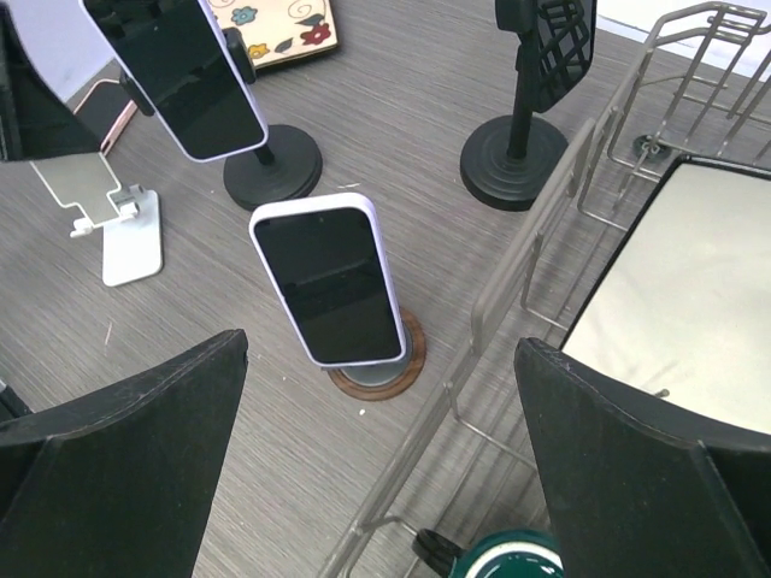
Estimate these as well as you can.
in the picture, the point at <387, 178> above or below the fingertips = above
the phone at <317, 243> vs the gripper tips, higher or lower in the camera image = higher
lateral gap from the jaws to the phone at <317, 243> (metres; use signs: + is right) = -0.04
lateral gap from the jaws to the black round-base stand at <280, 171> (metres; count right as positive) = -0.11
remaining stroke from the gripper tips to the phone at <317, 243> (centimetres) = 12
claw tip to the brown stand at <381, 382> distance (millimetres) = 268
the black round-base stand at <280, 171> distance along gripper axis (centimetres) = 34
